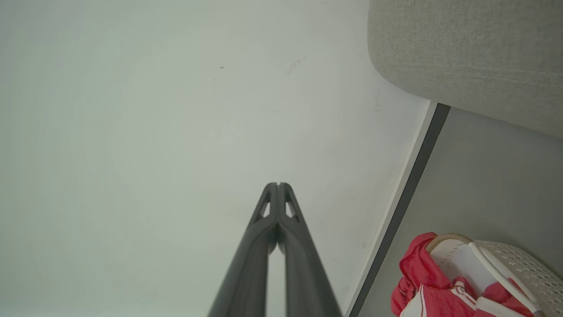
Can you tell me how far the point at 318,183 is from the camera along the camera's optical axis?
63.3 centimetres

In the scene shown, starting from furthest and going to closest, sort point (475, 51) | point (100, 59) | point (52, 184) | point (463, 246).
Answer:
point (52, 184) → point (100, 59) → point (463, 246) → point (475, 51)

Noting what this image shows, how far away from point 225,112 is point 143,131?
8.62 inches

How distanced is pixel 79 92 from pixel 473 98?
73.3 centimetres

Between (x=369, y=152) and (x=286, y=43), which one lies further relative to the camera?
(x=369, y=152)

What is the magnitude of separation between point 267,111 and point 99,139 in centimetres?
44.0

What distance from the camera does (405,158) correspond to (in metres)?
0.613

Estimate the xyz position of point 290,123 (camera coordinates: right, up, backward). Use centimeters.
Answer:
(2.3, 13.6, -55.2)

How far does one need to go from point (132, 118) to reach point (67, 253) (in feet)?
1.882

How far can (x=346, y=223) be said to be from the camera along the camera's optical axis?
0.703 meters

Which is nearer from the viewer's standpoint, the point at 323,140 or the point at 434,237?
the point at 434,237

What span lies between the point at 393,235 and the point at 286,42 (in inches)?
26.46

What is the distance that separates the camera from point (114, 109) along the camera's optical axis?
0.509 meters

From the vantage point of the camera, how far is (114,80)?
480mm

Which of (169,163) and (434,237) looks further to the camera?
(169,163)

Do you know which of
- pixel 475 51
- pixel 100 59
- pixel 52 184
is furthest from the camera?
pixel 52 184

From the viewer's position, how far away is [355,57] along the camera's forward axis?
49.2 cm

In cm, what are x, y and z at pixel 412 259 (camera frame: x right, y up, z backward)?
(28.6, -18.1, -45.5)

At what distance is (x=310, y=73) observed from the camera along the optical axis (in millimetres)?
503

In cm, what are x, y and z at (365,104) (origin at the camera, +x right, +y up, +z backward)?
(21.5, 18.2, -54.0)

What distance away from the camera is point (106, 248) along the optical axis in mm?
695

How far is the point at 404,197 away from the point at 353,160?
0.723 feet

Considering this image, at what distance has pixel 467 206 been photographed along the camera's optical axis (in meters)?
0.504
